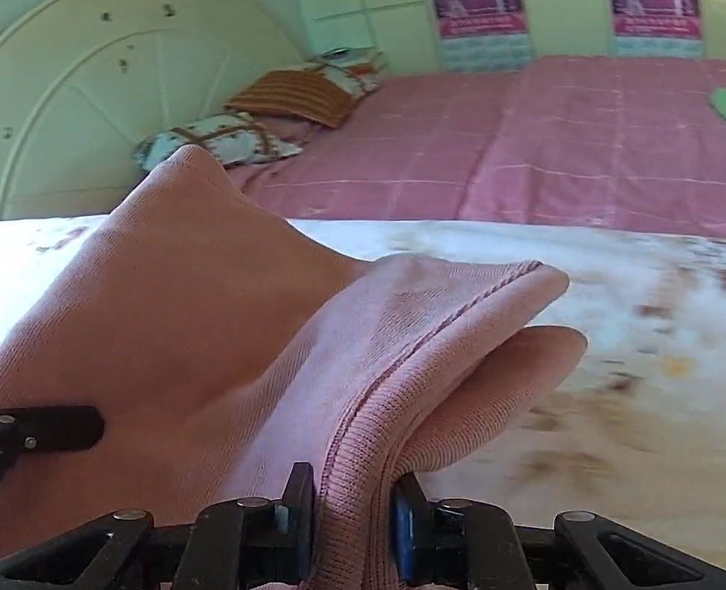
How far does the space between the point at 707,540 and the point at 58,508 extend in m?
0.27

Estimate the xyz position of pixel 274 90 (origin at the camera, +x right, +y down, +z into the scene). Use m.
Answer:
(-0.280, -0.659, 1.702)

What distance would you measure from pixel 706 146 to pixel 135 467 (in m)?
1.20

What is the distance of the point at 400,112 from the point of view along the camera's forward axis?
1.64 meters

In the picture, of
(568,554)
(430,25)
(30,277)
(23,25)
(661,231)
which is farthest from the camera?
(430,25)

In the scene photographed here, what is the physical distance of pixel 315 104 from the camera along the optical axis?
5.462 feet

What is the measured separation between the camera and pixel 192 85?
5.488ft

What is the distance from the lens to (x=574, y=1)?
1940 millimetres

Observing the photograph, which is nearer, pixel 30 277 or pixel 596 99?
pixel 30 277

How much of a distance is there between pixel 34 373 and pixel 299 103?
160.9 cm

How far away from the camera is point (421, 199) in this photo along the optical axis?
1.15 metres

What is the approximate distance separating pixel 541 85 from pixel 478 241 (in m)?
1.22

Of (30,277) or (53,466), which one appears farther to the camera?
(30,277)

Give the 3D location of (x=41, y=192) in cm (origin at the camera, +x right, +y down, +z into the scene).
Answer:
(-78.1, -26.7, 120.0)

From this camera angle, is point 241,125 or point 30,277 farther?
point 241,125

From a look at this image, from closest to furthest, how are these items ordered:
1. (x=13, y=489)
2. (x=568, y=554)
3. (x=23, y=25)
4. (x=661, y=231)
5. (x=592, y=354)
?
(x=568, y=554)
(x=13, y=489)
(x=592, y=354)
(x=661, y=231)
(x=23, y=25)

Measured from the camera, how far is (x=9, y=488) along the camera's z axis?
0.566 feet

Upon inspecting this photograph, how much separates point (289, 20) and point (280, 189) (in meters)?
1.32

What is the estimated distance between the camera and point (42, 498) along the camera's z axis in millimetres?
180

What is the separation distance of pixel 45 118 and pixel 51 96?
6.5cm

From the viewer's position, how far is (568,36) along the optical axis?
203.7cm

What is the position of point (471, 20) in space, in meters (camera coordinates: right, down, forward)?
(0.456, -1.168, 2.147)

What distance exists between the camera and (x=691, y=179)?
0.90m
